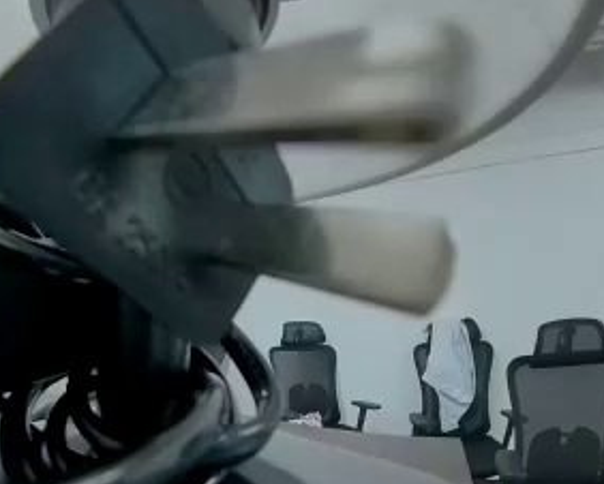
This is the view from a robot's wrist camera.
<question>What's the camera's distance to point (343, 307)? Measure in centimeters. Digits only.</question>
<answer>255.5</answer>
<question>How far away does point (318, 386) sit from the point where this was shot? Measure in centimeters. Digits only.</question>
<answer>232.4</answer>
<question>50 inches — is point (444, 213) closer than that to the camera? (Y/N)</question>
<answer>N</answer>
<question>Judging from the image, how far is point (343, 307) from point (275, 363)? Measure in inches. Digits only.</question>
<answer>26.0</answer>
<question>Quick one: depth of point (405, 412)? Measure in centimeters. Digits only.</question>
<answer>222.5</answer>
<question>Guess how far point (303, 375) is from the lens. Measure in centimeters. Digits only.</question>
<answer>232.5</answer>
